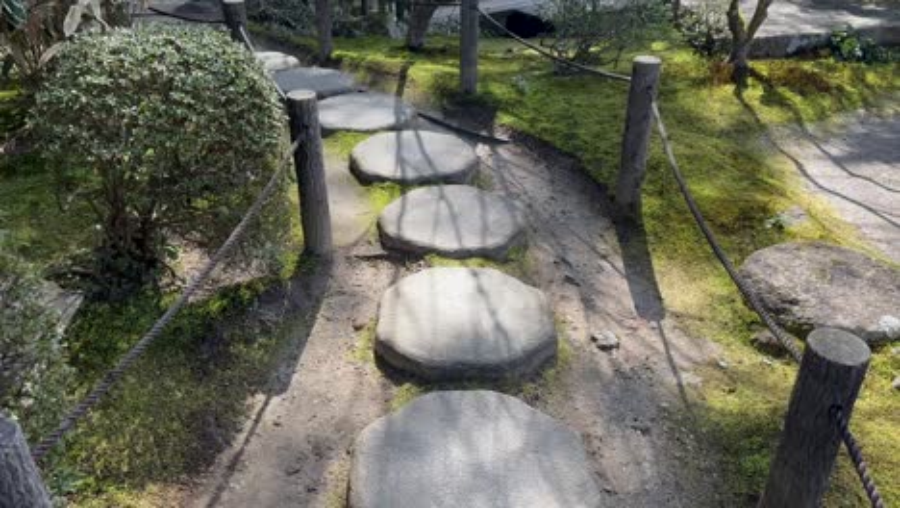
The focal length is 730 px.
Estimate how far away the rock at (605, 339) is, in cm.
404.3
